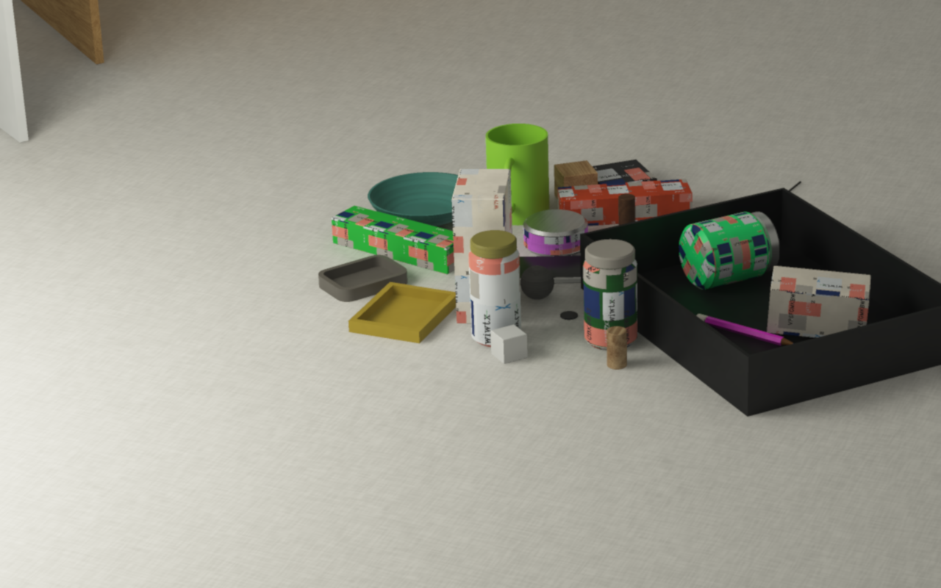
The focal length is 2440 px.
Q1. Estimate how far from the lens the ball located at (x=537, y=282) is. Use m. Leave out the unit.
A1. 3.04

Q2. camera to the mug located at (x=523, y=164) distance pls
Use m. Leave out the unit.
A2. 3.24

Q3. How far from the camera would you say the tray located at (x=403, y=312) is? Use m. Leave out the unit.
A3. 3.03

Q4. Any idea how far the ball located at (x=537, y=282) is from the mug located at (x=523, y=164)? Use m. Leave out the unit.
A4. 0.26

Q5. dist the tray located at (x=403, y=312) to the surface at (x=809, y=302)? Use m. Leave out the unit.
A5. 0.50

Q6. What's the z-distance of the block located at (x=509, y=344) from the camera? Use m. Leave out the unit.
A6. 2.89

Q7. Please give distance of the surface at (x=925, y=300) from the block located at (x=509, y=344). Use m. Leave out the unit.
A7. 0.50

